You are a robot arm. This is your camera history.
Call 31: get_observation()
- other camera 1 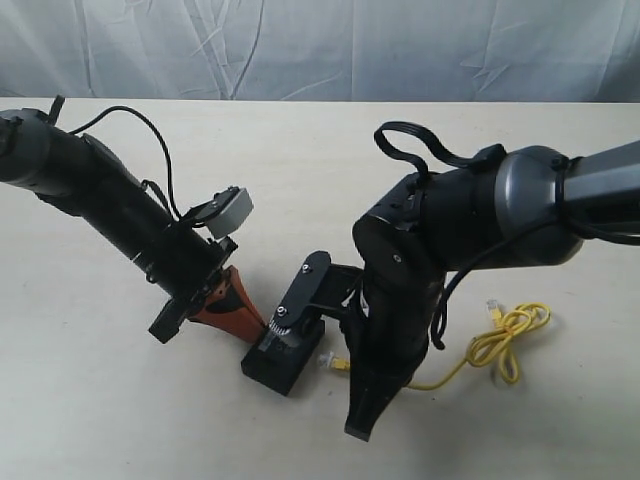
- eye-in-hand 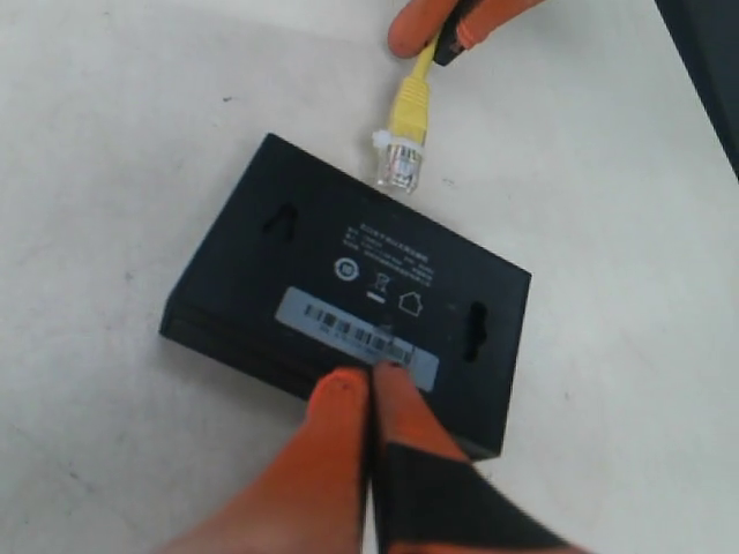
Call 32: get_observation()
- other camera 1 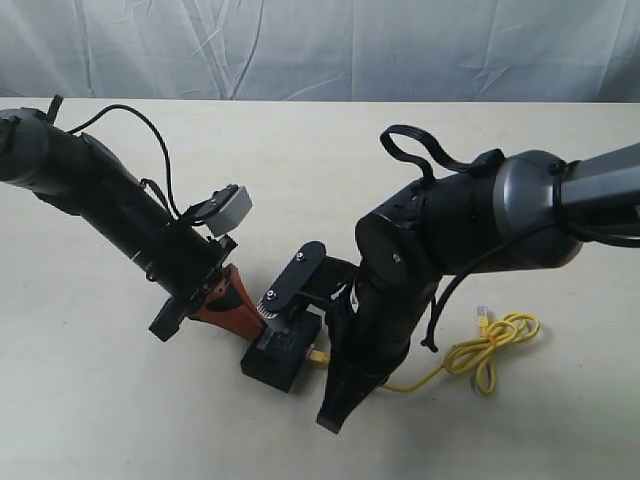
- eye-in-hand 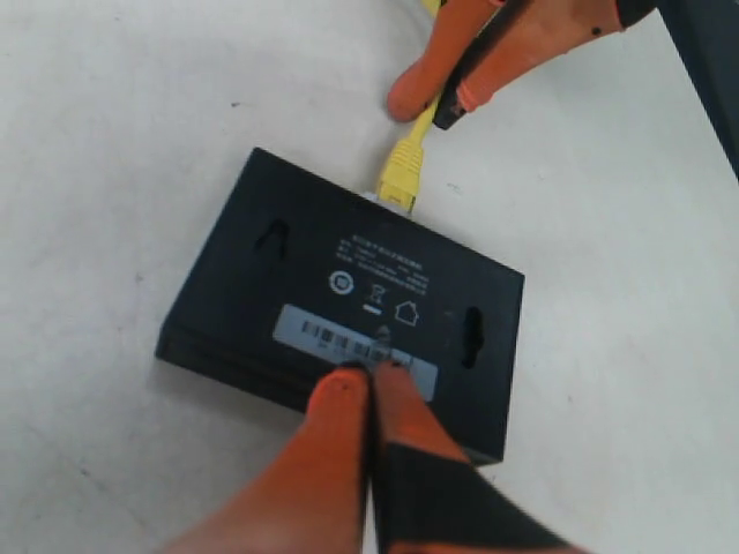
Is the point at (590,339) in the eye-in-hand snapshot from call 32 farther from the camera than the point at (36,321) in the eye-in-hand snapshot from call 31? yes
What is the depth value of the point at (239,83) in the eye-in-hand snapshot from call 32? 175 mm
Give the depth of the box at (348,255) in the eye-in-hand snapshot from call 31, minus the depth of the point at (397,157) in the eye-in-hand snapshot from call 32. -41 mm
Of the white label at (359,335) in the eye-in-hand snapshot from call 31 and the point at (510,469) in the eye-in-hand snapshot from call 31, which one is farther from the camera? the point at (510,469) in the eye-in-hand snapshot from call 31
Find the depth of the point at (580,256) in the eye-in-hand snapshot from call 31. 198 mm
